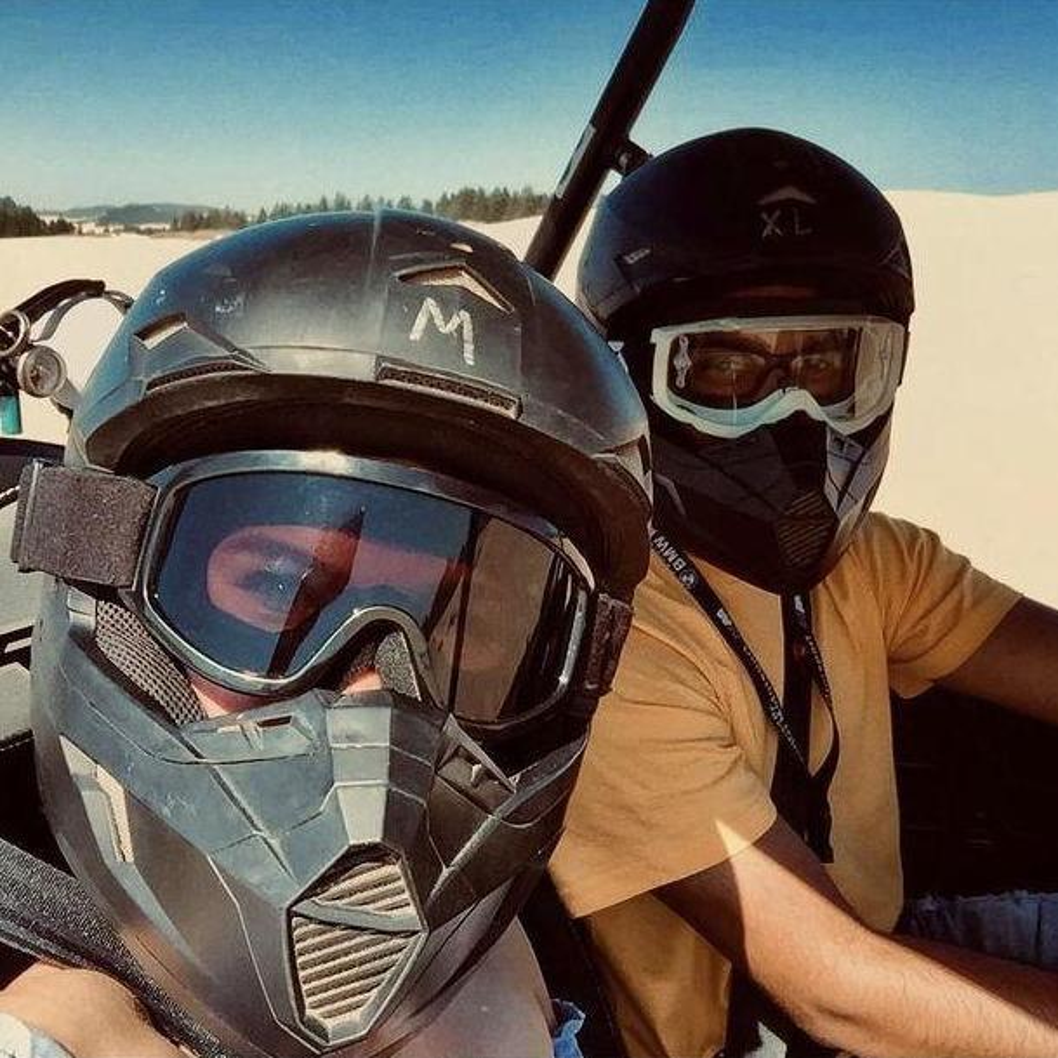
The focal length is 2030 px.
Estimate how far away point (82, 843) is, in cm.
86.3
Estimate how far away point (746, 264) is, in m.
1.176
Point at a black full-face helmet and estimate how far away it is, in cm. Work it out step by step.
Location: (756, 341)
Endpoints: (725, 132), (791, 588)
Size in pixels = sqrt((791 - 725)^2 + (588 - 132)^2) = 461 px
Physical size ≈ 27.0 cm
Depth = focal length * physical size / size in pixels = 2030 * 27.0 / 461 = 118.9 cm
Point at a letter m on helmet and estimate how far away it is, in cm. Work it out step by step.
Location: (445, 325)
Endpoints: (419, 311), (473, 341)
Size in pixels = sqrt((473 - 419)^2 + (341 - 311)^2) = 62 px
Physical size ≈ 2.7 cm
Depth = focal length * physical size / size in pixels = 2030 * 2.7 / 62 = 88.4 cm
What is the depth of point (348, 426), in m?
0.885
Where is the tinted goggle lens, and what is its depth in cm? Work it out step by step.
Location: (348, 565)
Endpoints: (153, 551), (577, 621)
Size in pixels = sqrt((577 - 153)^2 + (621 - 551)^2) = 430 px
Physical size ≈ 18.8 cm
Depth = focal length * physical size / size in pixels = 2030 * 18.8 / 430 = 88.8 cm
